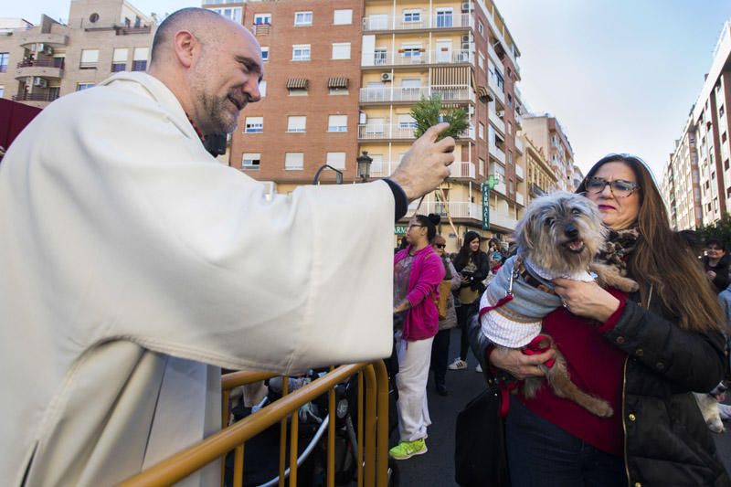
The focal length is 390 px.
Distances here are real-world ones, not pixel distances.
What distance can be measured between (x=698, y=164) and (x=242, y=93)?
68.7 meters

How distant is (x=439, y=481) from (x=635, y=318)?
2.50 meters

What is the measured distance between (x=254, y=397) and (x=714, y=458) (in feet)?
7.85

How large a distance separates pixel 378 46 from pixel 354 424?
99.8ft

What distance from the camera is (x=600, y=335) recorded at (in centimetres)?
167

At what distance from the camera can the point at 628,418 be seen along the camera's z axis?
4.83ft

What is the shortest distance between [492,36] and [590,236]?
121 feet

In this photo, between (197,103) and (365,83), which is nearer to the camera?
(197,103)

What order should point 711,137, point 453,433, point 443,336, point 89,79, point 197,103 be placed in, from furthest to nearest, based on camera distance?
point 711,137
point 89,79
point 443,336
point 453,433
point 197,103

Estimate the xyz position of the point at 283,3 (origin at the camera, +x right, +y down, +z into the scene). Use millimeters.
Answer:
(-6112, -17962, 29422)

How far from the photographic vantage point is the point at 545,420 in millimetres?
1732

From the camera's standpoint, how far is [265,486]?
253cm

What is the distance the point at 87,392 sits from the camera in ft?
2.38

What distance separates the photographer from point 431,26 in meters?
29.0

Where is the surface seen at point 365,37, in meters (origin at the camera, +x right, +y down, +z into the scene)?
(-0.03, -15.16, 28.89)

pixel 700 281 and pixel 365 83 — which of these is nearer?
pixel 700 281

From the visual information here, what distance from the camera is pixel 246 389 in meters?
2.59

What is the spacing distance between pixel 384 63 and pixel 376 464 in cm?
3009

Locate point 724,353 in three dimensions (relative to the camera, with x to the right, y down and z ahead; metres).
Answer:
(1.42, 0.43, 1.56)

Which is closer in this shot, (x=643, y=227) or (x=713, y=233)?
(x=643, y=227)

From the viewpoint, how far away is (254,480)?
3.20 meters

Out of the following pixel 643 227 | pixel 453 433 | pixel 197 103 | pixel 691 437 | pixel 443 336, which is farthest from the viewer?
pixel 443 336

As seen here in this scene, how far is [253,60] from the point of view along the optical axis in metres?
1.32
